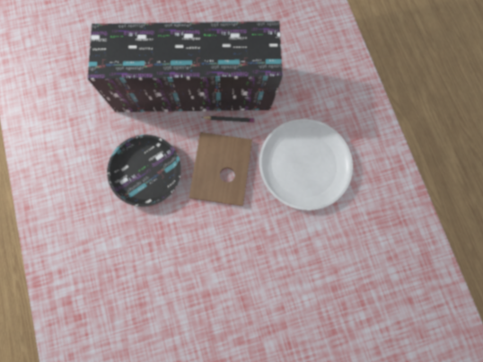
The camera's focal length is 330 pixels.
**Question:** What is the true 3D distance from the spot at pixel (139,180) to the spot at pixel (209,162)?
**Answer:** about 4.5 in

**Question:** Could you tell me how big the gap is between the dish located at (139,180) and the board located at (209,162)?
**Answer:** about 0.7 in

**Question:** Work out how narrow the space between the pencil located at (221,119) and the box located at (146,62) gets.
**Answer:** about 0.4 in

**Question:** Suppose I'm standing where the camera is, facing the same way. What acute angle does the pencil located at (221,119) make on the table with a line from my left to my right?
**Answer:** about 3°

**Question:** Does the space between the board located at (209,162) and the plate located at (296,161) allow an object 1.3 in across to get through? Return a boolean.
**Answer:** false

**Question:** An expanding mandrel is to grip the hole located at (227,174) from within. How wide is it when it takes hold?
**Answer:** about 0.9 in

